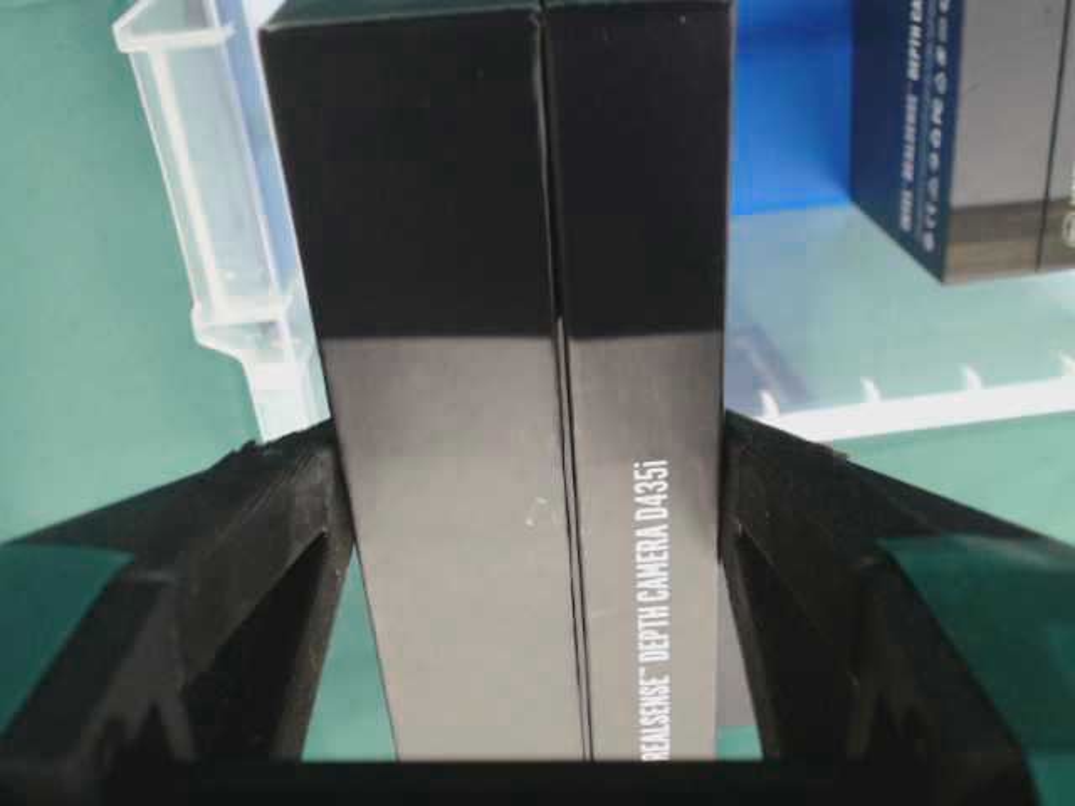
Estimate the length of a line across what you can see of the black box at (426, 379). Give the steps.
True size ~ 3.0 cm
Edge pixels: (328, 386), (556, 372)
Size in the image = sqrt((556 - 328)**2 + (386 - 372)**2) = 228 px
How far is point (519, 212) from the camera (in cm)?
13.1
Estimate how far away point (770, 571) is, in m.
0.138
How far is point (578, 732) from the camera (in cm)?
17.3
